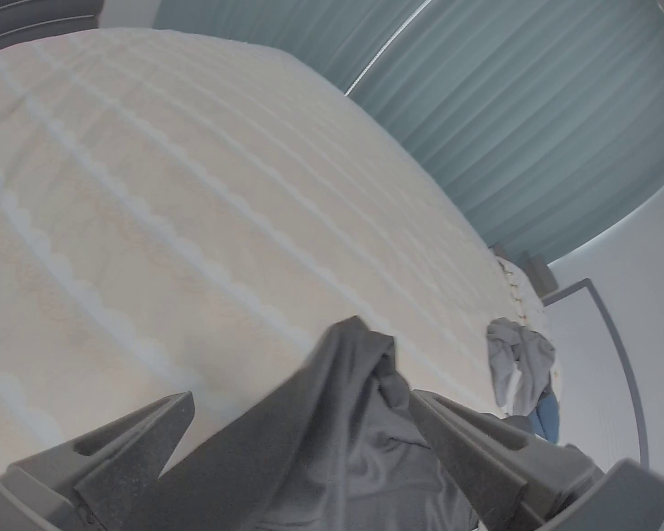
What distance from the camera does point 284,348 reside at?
0.560 feet

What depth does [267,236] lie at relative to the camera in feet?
0.706

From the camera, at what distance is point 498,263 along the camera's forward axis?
117.8cm

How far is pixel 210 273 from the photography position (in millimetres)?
162

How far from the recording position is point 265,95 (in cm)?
40.0

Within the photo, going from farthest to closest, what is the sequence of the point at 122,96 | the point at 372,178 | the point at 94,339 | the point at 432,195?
1. the point at 432,195
2. the point at 372,178
3. the point at 122,96
4. the point at 94,339

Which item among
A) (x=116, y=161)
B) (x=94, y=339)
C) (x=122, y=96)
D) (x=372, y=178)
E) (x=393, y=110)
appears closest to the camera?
(x=94, y=339)

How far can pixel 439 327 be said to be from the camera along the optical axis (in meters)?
0.344

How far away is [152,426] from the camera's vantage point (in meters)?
0.050

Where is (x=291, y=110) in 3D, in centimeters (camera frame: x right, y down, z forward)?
(-7.5, -31.8, 42.8)

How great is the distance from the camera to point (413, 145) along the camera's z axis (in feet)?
4.125

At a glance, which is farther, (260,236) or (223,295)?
(260,236)

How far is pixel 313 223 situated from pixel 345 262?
5.8 cm

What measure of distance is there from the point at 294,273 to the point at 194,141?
0.186m

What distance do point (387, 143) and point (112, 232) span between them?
894mm

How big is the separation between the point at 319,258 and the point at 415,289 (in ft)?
0.582

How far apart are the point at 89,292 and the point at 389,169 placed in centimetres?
65.4

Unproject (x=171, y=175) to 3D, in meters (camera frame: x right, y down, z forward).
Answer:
(-0.144, -0.085, 0.178)

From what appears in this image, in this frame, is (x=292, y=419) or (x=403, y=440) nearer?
(x=292, y=419)

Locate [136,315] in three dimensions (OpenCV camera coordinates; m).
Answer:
(-0.121, 0.030, 0.113)

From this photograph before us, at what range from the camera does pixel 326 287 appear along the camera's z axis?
23.2 centimetres

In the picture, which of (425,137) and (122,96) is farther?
(425,137)

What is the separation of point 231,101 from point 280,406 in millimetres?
415
